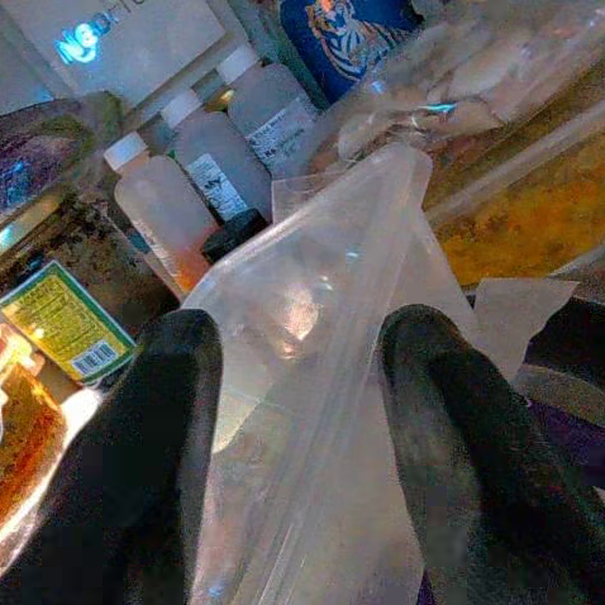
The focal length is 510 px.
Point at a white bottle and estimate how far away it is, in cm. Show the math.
Pixel: (223, 167)
Edge pixels: (194, 180), (246, 142)
Apparent size = sqrt((246 - 194)^2 + (180 - 142)^2) = 64 px
Actual size: about 3.8 cm
Depth = focal length * actual size / apparent size = 510 * 3.8 / 64 = 30.3 cm
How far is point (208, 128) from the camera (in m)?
0.295
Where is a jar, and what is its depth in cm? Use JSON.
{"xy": [66, 277], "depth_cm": 21.9}
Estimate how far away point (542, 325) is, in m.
0.153
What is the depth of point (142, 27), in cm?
32.9
